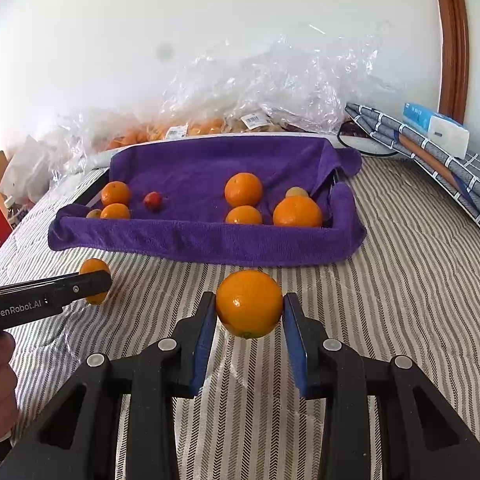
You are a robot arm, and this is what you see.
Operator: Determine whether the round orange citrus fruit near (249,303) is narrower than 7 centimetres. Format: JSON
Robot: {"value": true}
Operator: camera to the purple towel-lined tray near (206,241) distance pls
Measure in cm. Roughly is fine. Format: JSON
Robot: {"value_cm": 20}
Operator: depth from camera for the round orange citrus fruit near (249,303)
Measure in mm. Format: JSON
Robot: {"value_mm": 106}
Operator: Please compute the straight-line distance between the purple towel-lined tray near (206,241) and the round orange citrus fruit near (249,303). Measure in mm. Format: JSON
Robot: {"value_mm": 102}
